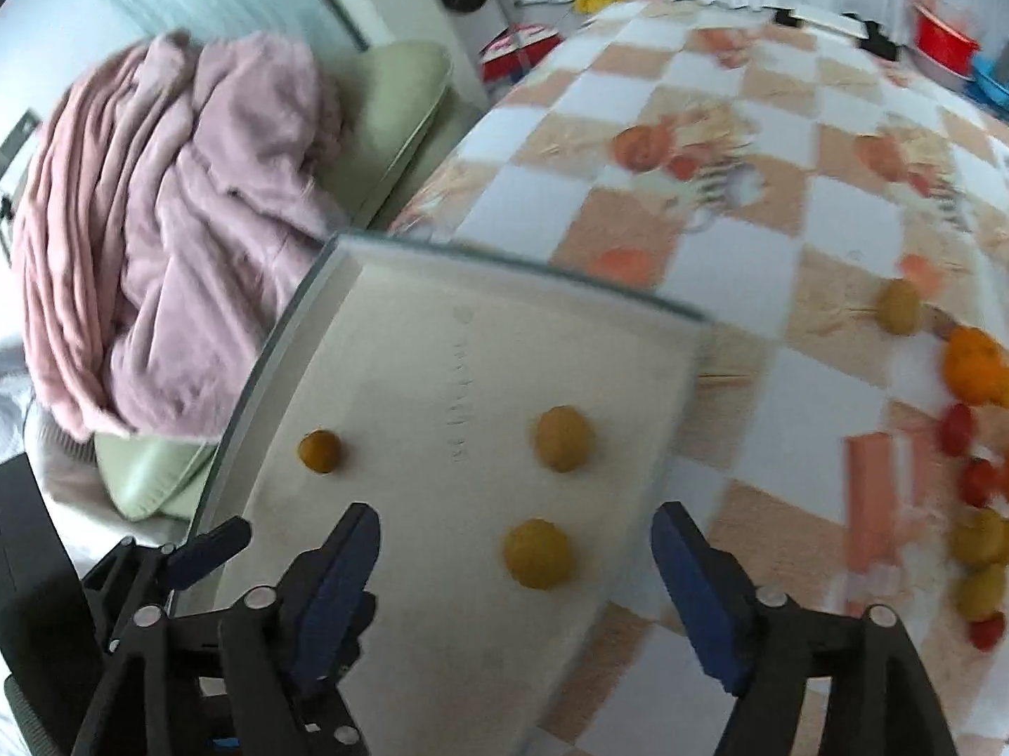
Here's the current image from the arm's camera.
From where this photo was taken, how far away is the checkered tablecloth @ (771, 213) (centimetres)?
Around 19.0 centimetres
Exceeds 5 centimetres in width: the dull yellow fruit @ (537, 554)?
Nope
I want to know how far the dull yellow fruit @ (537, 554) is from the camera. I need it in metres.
Around 0.148 metres
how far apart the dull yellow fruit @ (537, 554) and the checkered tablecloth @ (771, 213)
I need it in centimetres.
Around 20.9 centimetres
